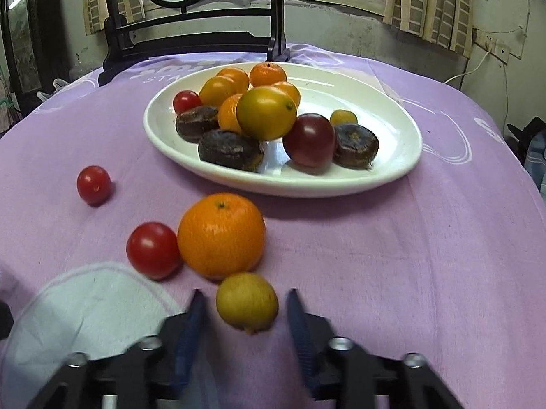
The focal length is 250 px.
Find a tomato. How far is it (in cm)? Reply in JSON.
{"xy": [152, 249], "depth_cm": 12.3}
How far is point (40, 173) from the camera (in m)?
0.209
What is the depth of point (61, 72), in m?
0.974
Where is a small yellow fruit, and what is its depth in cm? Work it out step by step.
Pixel: (246, 299)
Edge pixels: (219, 287), (276, 316)
Apparent span = sqrt((276 - 219)^2 + (316 - 287)^2) = 64 px
Physical span: about 2.9 cm
Distance from the camera = focal length * physical span / apparent span = 250 * 2.9 / 64 = 11.3 cm
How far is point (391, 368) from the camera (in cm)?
6.7
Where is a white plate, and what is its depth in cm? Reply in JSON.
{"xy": [326, 92], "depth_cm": 26.4}
